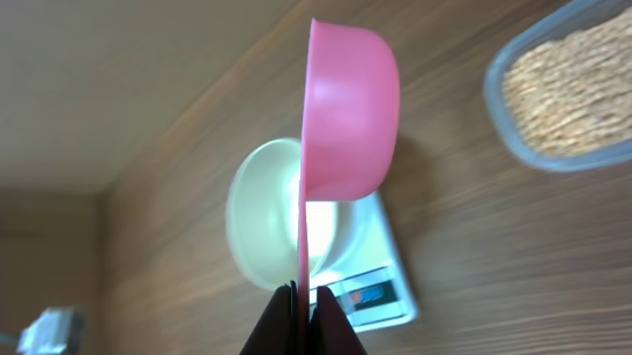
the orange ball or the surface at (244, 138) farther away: not found
farther from viewpoint the surface at (518, 58) vs the surface at (208, 205): the surface at (208, 205)
